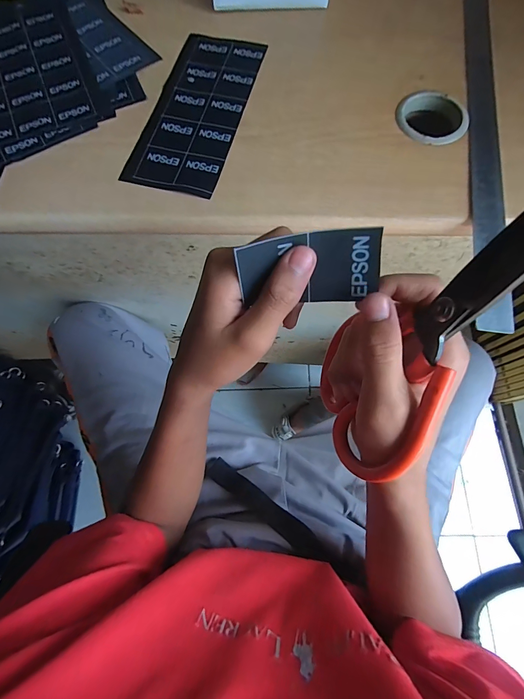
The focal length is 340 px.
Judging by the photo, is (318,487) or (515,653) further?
(515,653)

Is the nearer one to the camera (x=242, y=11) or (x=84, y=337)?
(x=242, y=11)

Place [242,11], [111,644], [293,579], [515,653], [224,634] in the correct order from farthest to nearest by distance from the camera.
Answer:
[515,653], [242,11], [293,579], [224,634], [111,644]

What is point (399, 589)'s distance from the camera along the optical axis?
0.920 feet

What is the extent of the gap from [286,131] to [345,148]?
0.197ft

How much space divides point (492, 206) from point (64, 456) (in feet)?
3.409

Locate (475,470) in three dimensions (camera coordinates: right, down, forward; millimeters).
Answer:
(588, 333, 928)

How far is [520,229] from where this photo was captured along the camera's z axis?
0.453ft

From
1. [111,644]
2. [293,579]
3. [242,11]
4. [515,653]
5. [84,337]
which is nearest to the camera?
[111,644]

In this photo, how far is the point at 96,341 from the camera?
0.494 metres

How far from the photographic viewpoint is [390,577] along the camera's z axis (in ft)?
0.930

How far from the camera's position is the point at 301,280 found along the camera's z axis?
7.14 inches

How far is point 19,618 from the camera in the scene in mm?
209

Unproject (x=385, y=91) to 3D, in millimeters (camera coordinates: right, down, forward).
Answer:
(126, -264, 344)

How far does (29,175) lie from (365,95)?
0.339 m

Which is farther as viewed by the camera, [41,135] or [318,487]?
[318,487]

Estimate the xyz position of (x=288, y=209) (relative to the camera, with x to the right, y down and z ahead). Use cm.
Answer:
(2.5, -12.8, 30.9)

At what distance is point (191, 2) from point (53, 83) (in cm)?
18.6

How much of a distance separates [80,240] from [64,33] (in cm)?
23.4

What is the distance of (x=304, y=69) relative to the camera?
352 mm

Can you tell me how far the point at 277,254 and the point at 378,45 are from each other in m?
0.351

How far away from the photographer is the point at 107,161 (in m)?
0.322

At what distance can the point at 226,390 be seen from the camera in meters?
0.987
